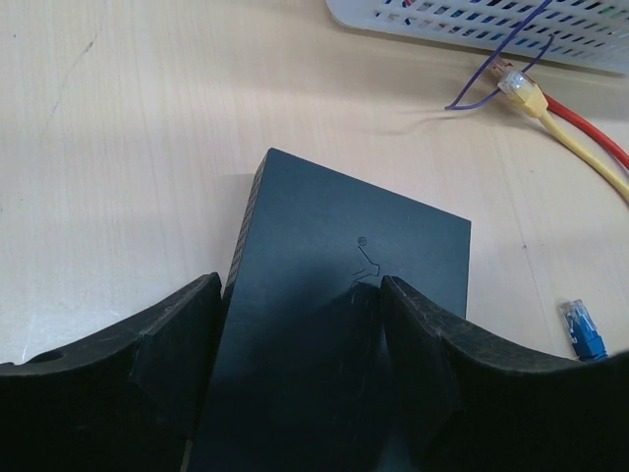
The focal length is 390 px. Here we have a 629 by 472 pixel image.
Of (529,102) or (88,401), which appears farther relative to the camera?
(529,102)

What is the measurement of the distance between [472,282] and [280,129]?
0.124 m

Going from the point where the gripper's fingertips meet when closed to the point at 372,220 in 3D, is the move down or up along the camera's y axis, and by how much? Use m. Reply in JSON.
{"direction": "up", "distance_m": 0.024}

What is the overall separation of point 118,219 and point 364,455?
12.3cm

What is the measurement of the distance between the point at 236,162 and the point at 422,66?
5.23 inches

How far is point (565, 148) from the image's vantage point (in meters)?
0.256

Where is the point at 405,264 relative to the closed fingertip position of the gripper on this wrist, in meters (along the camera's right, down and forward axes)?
(0.040, -0.007, 0.001)

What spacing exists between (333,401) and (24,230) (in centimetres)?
12.3

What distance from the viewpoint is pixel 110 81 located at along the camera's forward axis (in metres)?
0.159

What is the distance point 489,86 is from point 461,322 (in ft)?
0.671

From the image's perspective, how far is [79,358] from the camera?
73 mm

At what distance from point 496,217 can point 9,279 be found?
22.6 cm

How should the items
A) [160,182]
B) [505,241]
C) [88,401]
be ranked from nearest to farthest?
[88,401], [160,182], [505,241]

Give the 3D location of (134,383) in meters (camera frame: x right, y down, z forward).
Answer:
(-0.038, 0.029, 0.079)

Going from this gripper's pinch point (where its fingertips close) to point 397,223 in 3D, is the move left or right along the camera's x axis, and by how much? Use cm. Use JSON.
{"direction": "right", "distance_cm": 3.8}

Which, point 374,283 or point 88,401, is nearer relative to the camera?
point 88,401

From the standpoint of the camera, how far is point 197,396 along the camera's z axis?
0.117 metres

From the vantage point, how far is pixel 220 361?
118 millimetres

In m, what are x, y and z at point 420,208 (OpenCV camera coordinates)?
(0.043, -0.013, 0.159)

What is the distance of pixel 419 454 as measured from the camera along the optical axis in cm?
9.7

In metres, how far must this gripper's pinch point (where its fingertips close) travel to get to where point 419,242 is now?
0.050

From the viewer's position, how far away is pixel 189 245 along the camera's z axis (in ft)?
0.503

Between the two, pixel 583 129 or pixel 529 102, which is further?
pixel 583 129

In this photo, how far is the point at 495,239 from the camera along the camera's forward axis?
0.698ft

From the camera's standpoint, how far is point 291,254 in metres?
0.134

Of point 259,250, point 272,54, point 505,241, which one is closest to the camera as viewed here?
point 259,250

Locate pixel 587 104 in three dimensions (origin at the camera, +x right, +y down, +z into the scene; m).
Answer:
(0.197, -0.100, 0.278)
